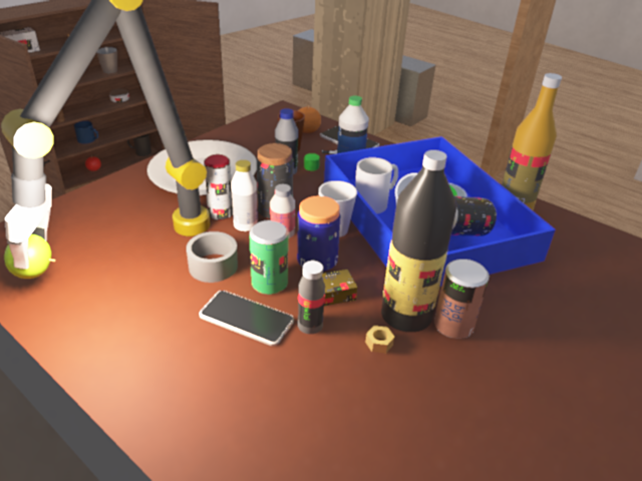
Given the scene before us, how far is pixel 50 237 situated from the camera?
1.136 meters

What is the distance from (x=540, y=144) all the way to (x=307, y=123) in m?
0.594

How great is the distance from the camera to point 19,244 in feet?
2.898

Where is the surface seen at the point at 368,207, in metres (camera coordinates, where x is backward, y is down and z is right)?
(-1.136, -0.064, 0.093)

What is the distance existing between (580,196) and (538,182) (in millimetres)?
1638

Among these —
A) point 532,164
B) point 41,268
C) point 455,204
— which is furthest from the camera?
point 532,164

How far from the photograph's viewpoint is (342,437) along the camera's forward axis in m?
0.806

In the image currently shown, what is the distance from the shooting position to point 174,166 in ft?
3.537

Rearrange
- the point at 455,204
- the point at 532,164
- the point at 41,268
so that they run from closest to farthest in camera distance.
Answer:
the point at 455,204 < the point at 41,268 < the point at 532,164

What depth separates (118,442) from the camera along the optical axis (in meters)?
0.779

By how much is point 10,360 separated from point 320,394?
546 mm

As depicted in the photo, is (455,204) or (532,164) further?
(532,164)

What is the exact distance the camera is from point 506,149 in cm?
274.6

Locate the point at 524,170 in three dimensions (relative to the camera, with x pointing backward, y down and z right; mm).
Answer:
(-1194, -141, 411)

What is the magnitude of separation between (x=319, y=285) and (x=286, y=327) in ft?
0.351

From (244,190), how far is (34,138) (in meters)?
0.402

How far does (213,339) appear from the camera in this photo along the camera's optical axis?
94.0 centimetres

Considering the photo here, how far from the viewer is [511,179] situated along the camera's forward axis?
4.011 ft

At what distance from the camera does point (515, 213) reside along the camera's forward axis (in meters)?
1.191

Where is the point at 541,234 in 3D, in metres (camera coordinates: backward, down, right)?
(-1.095, -0.010, 0.408)

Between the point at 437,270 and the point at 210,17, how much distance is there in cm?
185.0
